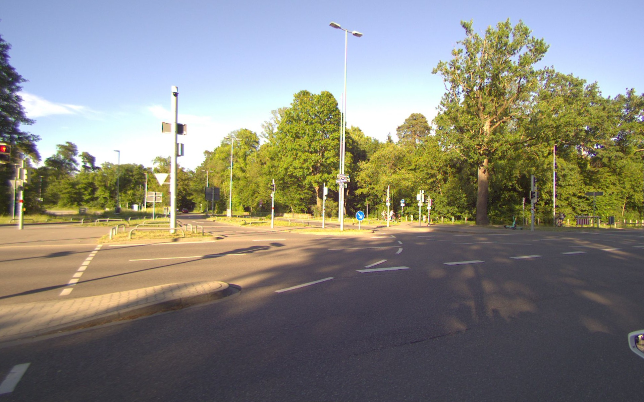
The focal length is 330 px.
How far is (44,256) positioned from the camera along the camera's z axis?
26.3 feet

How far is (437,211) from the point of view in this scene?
48.1 m

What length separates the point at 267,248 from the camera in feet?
33.0

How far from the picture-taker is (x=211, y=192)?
57.0m

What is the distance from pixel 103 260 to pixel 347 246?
6699 mm

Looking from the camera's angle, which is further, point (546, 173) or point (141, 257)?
point (546, 173)

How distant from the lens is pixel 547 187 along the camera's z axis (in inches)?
1730

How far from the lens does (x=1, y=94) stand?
2833cm

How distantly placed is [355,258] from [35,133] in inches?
1446

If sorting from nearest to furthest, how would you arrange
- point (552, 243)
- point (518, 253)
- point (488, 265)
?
point (488, 265) < point (518, 253) < point (552, 243)

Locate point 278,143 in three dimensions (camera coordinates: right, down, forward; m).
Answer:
(-8.20, -10.16, 58.53)

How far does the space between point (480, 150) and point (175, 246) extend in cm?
2736

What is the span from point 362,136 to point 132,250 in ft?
218

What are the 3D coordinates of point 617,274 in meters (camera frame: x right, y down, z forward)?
(6.51, 1.53, 7.34)

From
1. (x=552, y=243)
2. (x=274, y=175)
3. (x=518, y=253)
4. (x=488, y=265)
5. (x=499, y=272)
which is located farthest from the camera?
(x=274, y=175)

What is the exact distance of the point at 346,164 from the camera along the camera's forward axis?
55.0 metres

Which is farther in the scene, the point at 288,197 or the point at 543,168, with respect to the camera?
the point at 288,197

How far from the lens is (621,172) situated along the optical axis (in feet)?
168

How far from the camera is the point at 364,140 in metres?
72.9

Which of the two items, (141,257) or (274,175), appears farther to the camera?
(274,175)

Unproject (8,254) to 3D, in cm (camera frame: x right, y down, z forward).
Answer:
(-778, 122, 814)

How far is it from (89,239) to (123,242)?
4.47ft

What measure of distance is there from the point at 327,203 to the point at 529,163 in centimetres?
2839
